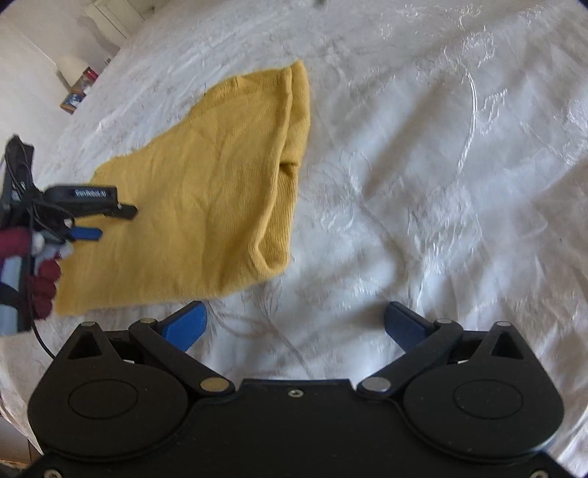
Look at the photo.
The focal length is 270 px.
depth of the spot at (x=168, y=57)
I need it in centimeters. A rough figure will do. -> 49 centimeters.
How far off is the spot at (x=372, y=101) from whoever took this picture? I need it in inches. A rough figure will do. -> 7 inches.
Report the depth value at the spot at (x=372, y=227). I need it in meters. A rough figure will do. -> 0.15 meters.
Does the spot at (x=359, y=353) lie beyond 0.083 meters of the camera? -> Yes.
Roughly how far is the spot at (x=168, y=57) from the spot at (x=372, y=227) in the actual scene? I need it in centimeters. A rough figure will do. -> 65 centimeters.
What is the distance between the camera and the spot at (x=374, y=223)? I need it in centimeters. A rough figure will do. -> 15 centimeters.
